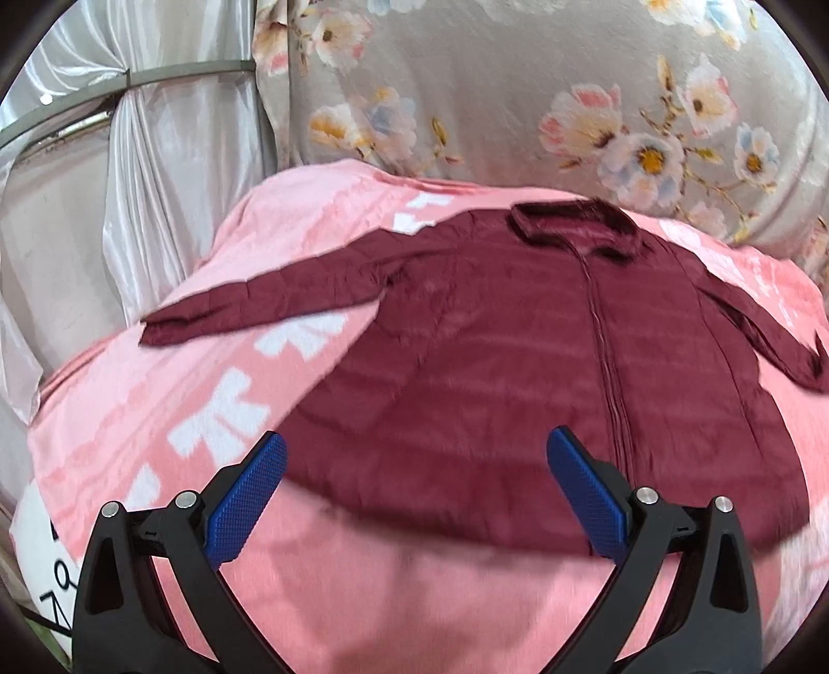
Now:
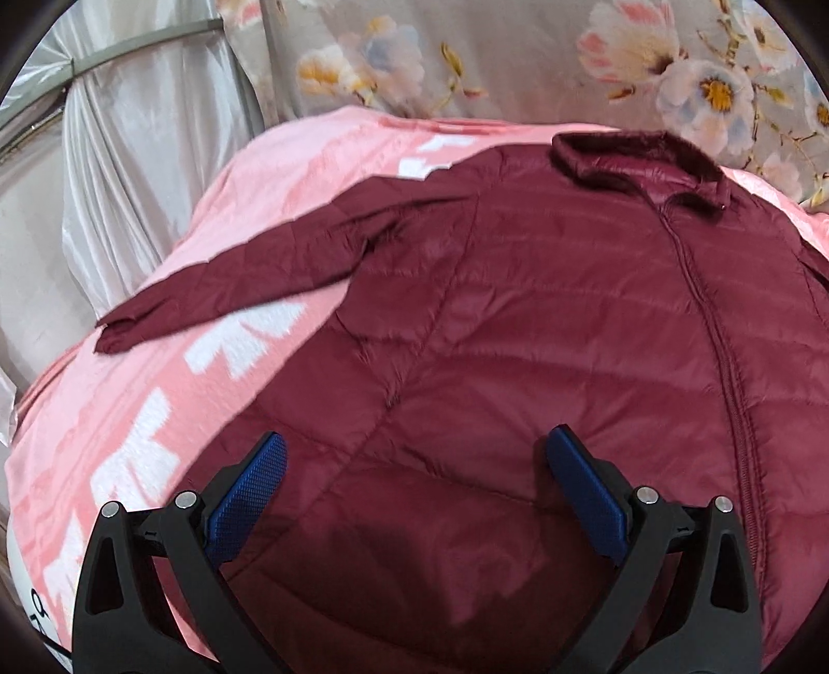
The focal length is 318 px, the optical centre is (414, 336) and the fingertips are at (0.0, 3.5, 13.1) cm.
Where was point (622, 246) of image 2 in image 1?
[550, 284]
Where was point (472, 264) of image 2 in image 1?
[456, 294]
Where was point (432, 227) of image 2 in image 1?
[428, 271]
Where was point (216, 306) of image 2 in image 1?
[275, 313]
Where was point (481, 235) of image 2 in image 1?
[460, 278]
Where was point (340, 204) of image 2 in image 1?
[360, 249]
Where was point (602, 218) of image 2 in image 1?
[538, 266]
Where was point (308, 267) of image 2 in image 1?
[347, 291]
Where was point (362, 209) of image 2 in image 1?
[379, 255]
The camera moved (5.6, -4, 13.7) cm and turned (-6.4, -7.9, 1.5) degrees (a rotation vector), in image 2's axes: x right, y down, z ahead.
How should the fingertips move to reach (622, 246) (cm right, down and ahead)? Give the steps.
In image 1: (550, 284)
Lens distortion: too large to triangulate
Estimated depth ≈ 19.3 cm
Right of the camera ≈ 15.6 cm
Down from the camera ≈ -6.7 cm
Offset = (right, down, depth) - fingertips = (15.6, -6.7, 19.3) - (0.0, 3.5, 13.1) = (15.6, -10.2, 6.2) cm
Between the fingers? no
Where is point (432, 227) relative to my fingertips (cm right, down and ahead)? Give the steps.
In image 1: (428, 271)
Lens distortion: small
Without the rotation = (428, 271) rotated by (6.4, 7.9, -1.5) degrees = (471, 231)
Disparity in x = 471 - 432 = 39 px
Pixels from centre = 471 - 414 = 57 px
Depth = (focal length · move right - pixels from centre · move ahead) / disparity = (318 · 5.6 - 57 · 13.7) / 39 = (1780.8 - 780.9) / 39 = 999.9 / 39 = 25.6 cm
Right of the camera ≈ 1.5 cm
Down from the camera ≈ -9.2 cm
Offset = (right, down, depth) - fingertips = (1.5, -9.2, 25.6) - (0.0, 3.5, 13.1) = (1.5, -12.7, 12.5) cm
Between the fingers? no
